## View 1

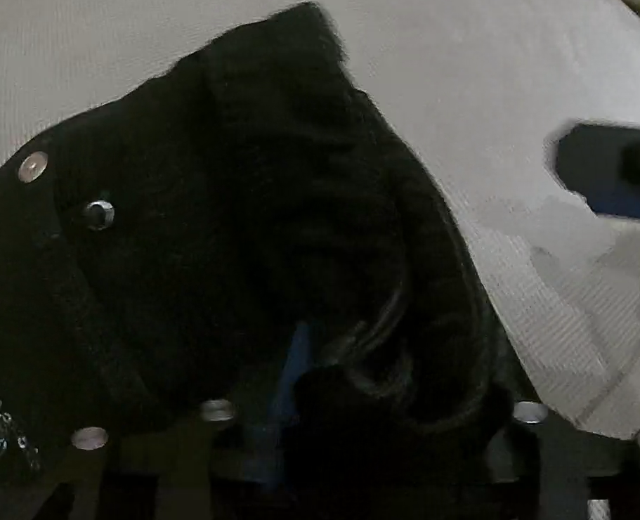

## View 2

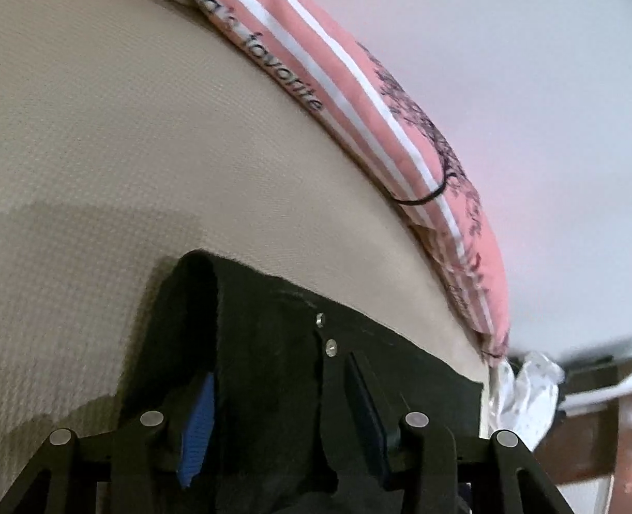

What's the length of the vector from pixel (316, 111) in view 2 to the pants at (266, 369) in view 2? 17.7cm
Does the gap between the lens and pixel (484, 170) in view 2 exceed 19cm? yes
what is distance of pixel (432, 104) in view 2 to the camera 38.5cm
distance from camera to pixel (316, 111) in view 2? 21.5cm
